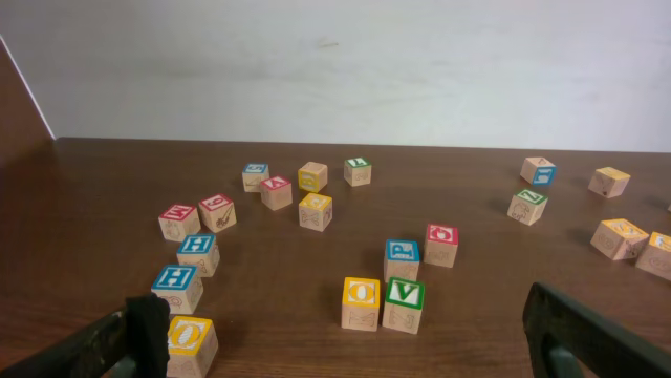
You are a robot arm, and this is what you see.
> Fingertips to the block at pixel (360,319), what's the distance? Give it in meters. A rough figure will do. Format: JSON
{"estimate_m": 0.20}
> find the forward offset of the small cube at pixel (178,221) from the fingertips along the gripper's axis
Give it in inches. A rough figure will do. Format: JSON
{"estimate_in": 9}
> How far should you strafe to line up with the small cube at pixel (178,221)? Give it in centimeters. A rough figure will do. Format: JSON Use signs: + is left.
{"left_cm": 17}
